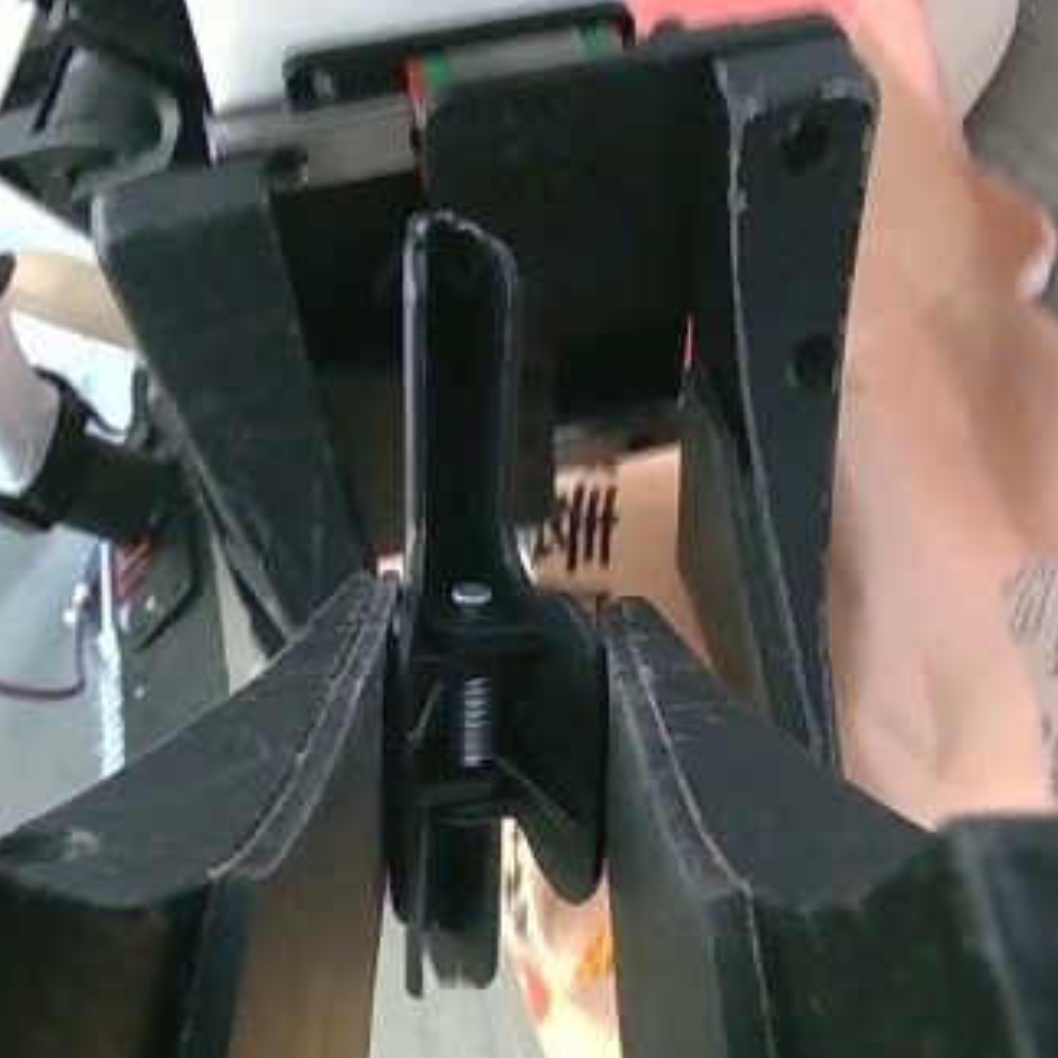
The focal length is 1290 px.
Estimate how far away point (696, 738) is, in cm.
9.7
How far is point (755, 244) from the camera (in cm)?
17.6
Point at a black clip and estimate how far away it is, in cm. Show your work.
Position in the image: (499, 660)
Edge pixels: (397, 604), (574, 604)
Span in pixels = 574 − 397 = 177 px
Actual span ≈ 1.9 cm
Distance = focal length × actual span ÷ span in pixels = 1290 × 1.9 ÷ 177 = 13.8 cm
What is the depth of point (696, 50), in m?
0.171
